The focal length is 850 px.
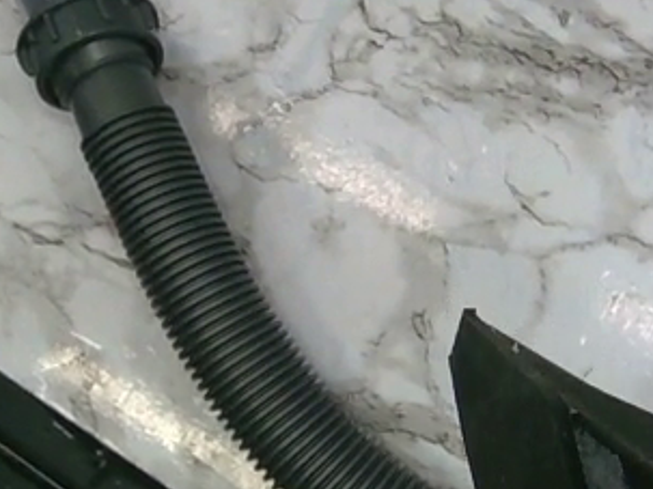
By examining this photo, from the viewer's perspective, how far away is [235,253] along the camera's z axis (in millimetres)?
366

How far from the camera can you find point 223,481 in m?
0.385

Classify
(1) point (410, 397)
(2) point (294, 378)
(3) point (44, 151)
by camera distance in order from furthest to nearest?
(3) point (44, 151)
(1) point (410, 397)
(2) point (294, 378)

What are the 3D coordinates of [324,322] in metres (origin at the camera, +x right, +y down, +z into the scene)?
(-0.002, 0.035, 0.388)

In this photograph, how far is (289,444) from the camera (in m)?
0.343

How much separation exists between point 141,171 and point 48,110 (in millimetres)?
99

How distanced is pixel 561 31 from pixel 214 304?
0.197m

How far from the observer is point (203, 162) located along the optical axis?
40.8 cm

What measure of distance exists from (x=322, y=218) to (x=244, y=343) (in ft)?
0.251

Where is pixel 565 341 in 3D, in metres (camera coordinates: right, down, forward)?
(0.100, 0.041, 0.370)

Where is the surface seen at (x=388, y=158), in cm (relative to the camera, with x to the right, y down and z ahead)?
(2.8, -4.0, 39.3)

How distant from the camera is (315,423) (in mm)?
347

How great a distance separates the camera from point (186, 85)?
0.415 meters

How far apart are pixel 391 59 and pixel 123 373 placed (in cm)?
19.6

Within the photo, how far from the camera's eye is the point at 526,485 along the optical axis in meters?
0.116

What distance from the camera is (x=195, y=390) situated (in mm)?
393

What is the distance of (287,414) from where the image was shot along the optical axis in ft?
1.133

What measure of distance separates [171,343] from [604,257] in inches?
7.78

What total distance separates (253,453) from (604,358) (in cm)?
15.2

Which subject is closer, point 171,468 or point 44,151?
point 171,468

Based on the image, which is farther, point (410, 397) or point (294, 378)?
point (410, 397)

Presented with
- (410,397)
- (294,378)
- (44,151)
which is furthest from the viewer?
(44,151)

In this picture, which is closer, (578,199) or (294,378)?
(294,378)
